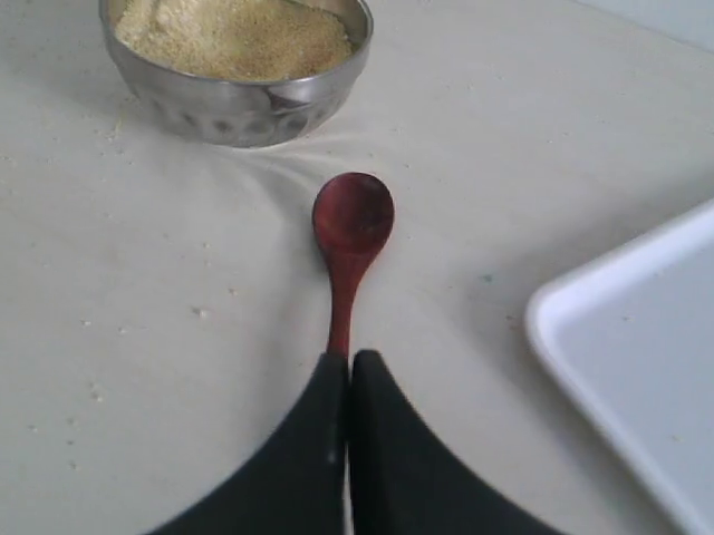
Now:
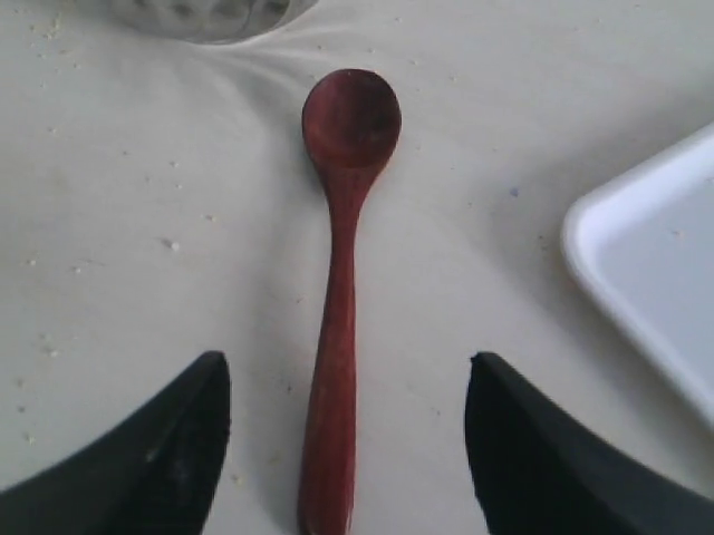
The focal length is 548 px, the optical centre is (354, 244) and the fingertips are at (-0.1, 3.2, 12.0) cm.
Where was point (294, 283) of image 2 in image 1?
[298, 349]
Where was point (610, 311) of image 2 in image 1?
[563, 383]
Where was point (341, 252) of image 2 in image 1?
[339, 323]
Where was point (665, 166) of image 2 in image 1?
[618, 260]
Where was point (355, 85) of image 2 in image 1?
[357, 186]
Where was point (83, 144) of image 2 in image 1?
[132, 227]
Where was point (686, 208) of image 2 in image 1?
[636, 298]
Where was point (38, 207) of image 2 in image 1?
[93, 278]
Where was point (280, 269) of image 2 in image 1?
[288, 336]
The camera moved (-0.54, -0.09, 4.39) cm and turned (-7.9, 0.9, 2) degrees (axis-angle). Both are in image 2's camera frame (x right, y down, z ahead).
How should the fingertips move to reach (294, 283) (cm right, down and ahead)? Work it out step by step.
Same point in image 1: (298, 349)
Lens distortion: small, but the point shifts too little to triangulate reliably
Depth by eye ≈ 19.9 cm
Right of the camera = (x - centre x) * depth / focal length = (294 - 354) * 19.9 / 548 = -2.2 cm
Down from the camera = (y - centre y) * depth / focal length = (283 - 244) * 19.9 / 548 = 1.4 cm
Offset = (right, down, depth) - fingertips = (-2.2, 1.4, 19.9) - (-0.1, 3.2, 12.0) = (-2.1, -1.8, 7.9) cm
Between the fingers? no
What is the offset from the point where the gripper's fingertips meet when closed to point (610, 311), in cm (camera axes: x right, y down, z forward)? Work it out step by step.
Same point in image 1: (563, 383)
Lens distortion: small
Corrected for the turn = (563, 383) rotated by (7.9, -0.9, -2) degrees = (552, 297)
Disparity in x = 552 - 610 = -58 px
Pixels from centre = 552 - 354 = 198 px
Depth = (focal length * move right - pixels from centre * move ahead) / disparity = (548 * (-0.54) - 198 * 4.39) / (-58) = (-295.92 - 869.22) / (-58) = -1165.14 / (-58) = 20.1 cm
Right of the camera ≈ 9.2 cm
Down from the camera ≈ 2.4 cm
Offset = (right, down, depth) - fingertips = (9.2, 2.4, 20.1) - (-0.1, 3.2, 12.0) = (9.3, -0.8, 8.1) cm
Between the fingers? no
